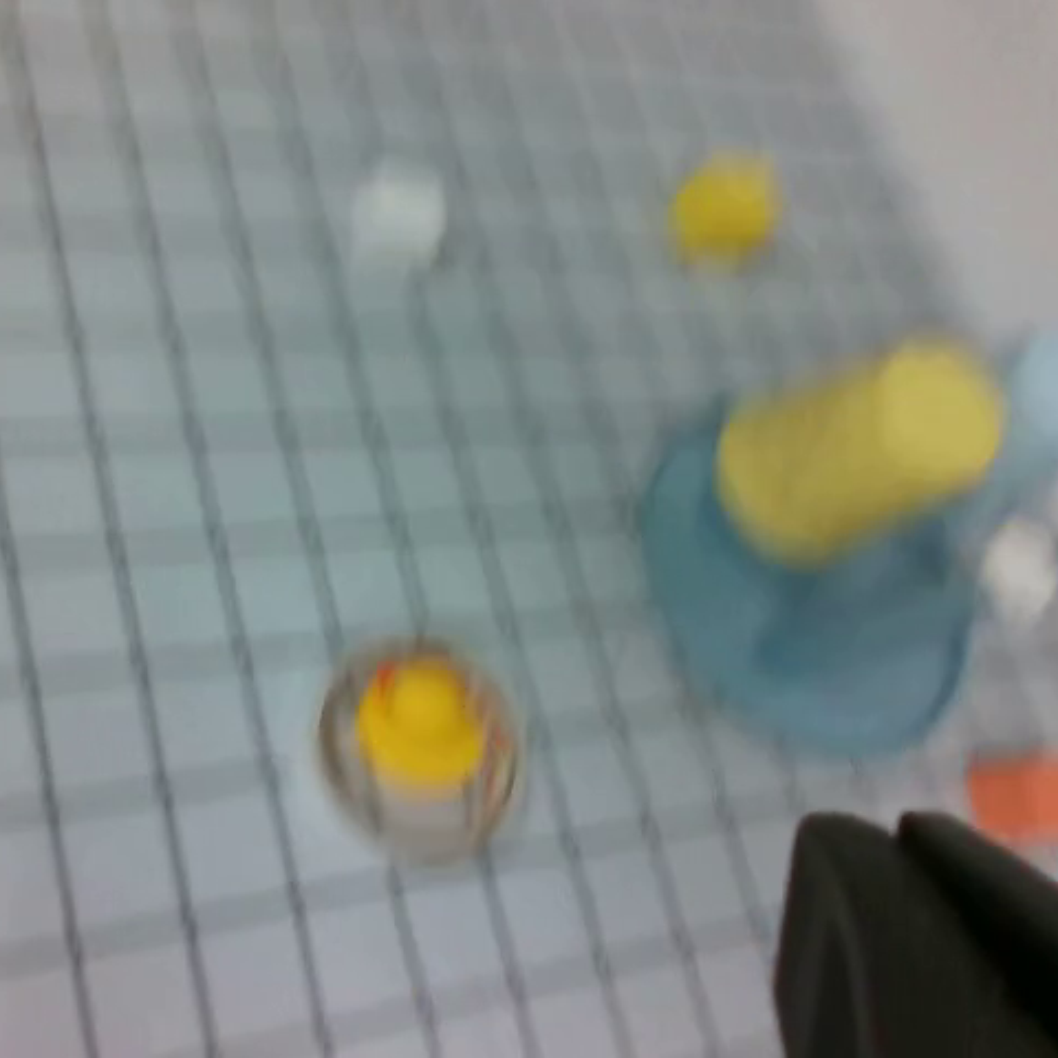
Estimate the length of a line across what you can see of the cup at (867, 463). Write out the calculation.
True size ≈ 6.0 cm
Opposite edges: (833, 374), (890, 524)
Size in pixels = √((890 − 833)² + (524 − 374)²) = 160 px
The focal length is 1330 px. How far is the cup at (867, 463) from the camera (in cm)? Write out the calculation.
Depth = focal length × true size / size in pixels = 1330 × 6.0 / 160 = 49.9 cm
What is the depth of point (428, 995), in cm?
48.8
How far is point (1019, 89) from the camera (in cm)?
70.3
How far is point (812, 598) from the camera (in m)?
0.62
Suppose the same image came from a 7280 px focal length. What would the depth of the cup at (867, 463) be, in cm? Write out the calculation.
Depth = focal length × true size / size in pixels = 7280 × 6.0 / 160 = 273.0 cm
